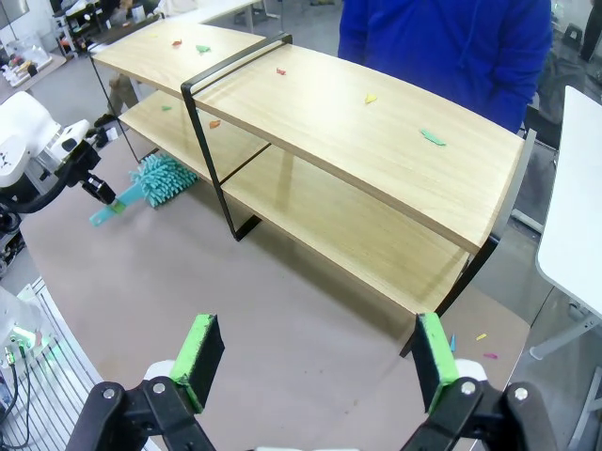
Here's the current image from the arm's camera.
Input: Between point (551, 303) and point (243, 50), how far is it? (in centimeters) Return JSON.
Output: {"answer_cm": 187.0}
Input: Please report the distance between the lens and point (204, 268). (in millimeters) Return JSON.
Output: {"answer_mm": 661}
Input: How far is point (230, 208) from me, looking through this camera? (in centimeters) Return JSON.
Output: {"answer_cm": 74.7}
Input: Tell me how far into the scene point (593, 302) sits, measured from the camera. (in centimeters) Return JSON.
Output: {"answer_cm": 63.6}
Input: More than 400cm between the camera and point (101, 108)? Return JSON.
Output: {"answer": false}
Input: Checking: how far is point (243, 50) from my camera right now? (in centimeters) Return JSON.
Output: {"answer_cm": 45.5}
